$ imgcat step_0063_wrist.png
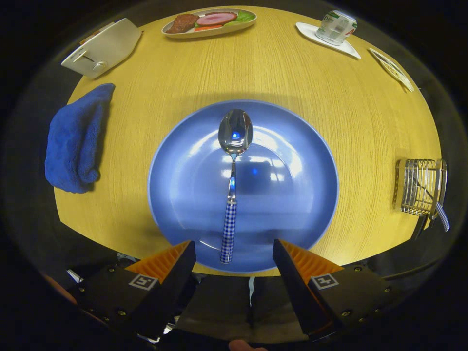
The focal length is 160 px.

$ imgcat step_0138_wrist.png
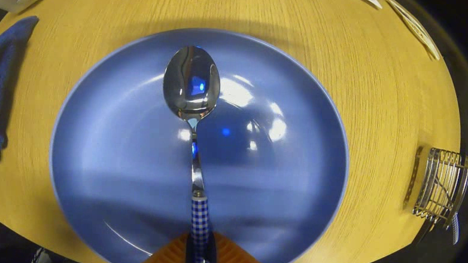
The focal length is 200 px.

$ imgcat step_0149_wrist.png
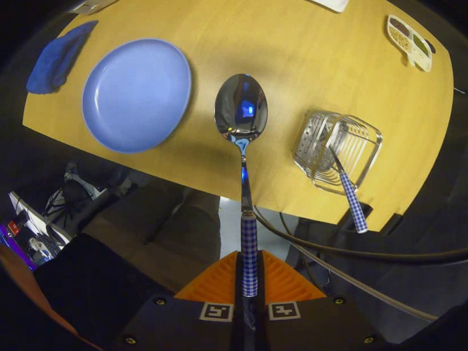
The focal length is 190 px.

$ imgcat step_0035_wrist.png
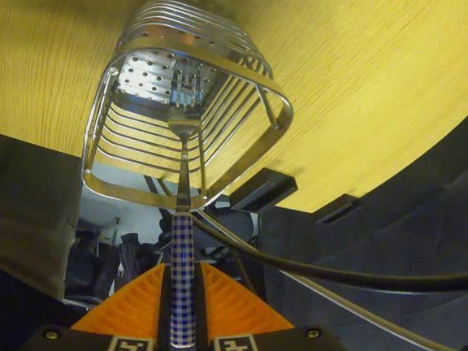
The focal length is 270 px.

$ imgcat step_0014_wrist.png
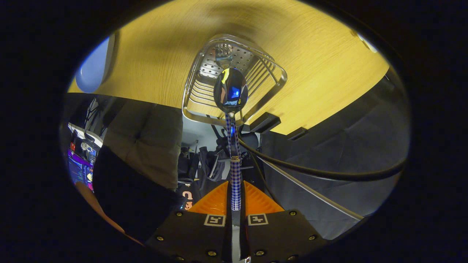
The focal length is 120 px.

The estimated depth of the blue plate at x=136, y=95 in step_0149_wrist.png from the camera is 25 centimeters.
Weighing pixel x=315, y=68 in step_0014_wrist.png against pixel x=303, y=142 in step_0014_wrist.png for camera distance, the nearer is pixel x=315, y=68 in step_0014_wrist.png.
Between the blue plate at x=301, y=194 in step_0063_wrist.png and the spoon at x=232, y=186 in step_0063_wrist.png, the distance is 8 centimeters.
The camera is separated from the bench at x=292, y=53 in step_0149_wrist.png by 22 centimeters.
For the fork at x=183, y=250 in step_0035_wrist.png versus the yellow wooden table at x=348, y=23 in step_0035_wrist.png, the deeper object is the yellow wooden table.
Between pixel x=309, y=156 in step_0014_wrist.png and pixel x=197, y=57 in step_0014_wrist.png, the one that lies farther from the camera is pixel x=309, y=156 in step_0014_wrist.png.
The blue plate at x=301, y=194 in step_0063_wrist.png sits 18 centimeters from the camera.
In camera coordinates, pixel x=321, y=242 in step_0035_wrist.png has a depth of 99 centimeters.
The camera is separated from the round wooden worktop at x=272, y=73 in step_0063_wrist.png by 18 centimeters.
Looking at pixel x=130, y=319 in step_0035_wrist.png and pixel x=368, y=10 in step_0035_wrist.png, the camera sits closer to pixel x=130, y=319 in step_0035_wrist.png.
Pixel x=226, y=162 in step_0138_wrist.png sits 14 centimeters from the camera.
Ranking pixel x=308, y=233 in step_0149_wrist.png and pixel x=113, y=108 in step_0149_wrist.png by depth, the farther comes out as pixel x=308, y=233 in step_0149_wrist.png.
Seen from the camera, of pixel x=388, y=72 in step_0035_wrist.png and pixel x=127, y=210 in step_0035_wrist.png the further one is pixel x=127, y=210 in step_0035_wrist.png.
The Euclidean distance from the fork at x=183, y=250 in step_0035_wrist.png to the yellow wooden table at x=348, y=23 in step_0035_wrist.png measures 22 centimeters.
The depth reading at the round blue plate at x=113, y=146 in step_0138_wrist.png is 12 centimeters.
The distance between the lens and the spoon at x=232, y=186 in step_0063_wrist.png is 17 centimeters.
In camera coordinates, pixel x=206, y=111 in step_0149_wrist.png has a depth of 27 centimeters.
